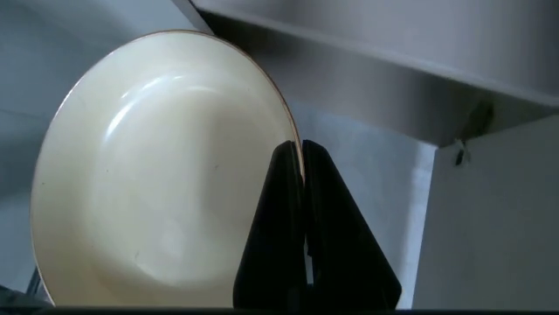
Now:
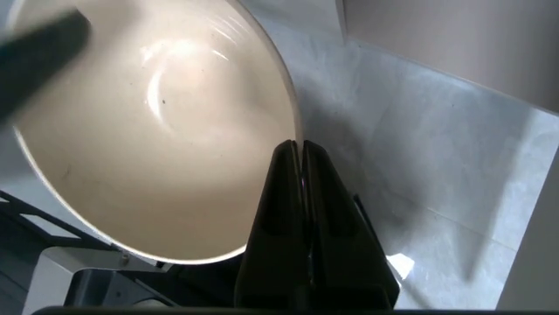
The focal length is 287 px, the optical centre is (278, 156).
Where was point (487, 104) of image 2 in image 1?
[384, 139]
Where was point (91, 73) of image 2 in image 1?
out of view
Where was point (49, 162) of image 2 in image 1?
out of view
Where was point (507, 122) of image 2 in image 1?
[401, 153]
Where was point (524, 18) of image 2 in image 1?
[385, 68]
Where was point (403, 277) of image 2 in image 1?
hidden
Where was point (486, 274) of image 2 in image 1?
[408, 298]
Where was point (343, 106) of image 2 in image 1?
hidden
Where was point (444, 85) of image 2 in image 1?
[347, 125]
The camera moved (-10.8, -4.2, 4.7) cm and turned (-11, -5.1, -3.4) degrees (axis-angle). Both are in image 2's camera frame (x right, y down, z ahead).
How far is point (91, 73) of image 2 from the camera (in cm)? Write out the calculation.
Match in image 1: out of view, so can't triangulate
Estimated depth ≈ 15.9 cm
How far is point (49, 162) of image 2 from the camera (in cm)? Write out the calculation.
Match in image 1: out of view, so can't triangulate
Estimated depth ≈ 14.9 cm
